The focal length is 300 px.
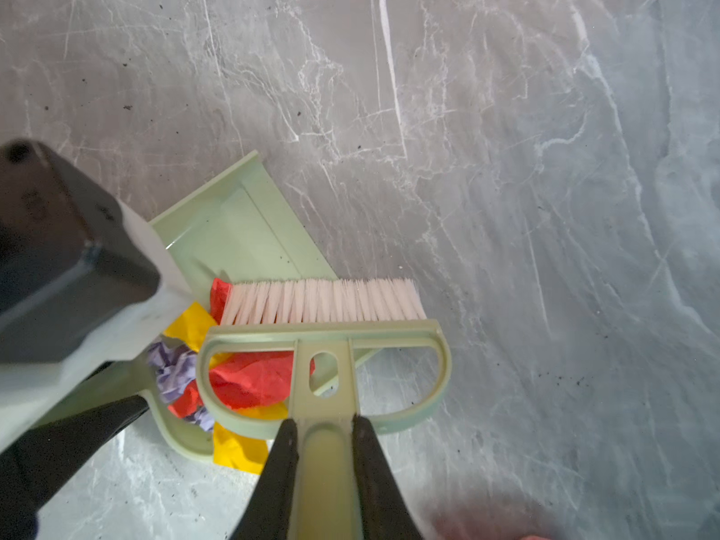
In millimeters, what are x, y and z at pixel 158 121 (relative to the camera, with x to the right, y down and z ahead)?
(-132, -91, 181)

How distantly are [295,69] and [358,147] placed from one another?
66 millimetres

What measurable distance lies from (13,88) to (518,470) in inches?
15.09

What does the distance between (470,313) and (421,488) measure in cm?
9.3

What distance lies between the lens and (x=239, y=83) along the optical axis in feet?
0.620

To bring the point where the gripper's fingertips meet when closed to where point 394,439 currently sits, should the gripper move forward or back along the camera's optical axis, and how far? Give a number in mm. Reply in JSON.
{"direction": "forward", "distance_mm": 79}

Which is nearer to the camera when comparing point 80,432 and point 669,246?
point 80,432

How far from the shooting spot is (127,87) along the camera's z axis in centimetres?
18.2

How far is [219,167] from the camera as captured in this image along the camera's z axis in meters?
0.182

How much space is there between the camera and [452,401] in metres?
0.179

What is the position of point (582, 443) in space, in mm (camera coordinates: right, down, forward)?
(119, 88, 184)

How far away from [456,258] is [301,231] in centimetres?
9.4

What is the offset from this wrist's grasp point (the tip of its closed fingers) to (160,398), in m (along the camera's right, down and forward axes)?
(-0.089, 0.014, 0.050)

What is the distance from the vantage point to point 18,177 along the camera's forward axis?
5.0 cm

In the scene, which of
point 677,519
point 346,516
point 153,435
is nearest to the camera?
point 346,516

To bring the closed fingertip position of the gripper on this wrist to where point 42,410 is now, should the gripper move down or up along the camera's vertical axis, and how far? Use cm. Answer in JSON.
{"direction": "up", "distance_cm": 1.7}

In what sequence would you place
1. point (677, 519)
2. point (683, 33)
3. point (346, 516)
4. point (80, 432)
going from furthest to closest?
point (683, 33)
point (677, 519)
point (80, 432)
point (346, 516)

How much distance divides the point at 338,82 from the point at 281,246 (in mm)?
108

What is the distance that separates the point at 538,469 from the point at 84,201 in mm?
226

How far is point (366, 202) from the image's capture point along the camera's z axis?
188 mm

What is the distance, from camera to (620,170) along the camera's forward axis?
8.07 inches

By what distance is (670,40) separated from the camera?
219 millimetres

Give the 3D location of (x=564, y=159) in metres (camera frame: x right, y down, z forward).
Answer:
(0.125, -0.064, 0.203)

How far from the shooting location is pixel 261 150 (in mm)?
185

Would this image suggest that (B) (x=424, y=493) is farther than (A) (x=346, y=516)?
Yes

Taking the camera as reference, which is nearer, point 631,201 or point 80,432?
point 80,432

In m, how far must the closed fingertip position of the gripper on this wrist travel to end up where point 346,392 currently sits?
0.014
